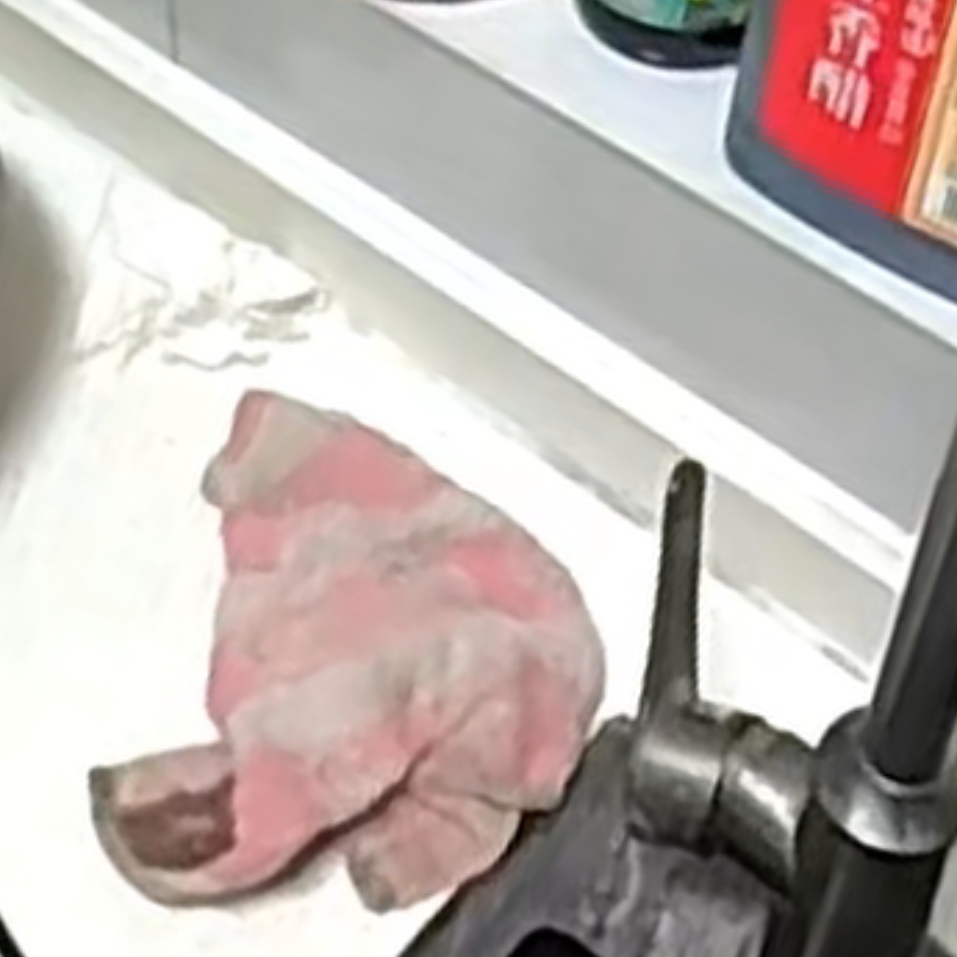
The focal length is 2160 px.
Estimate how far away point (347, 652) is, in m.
0.640
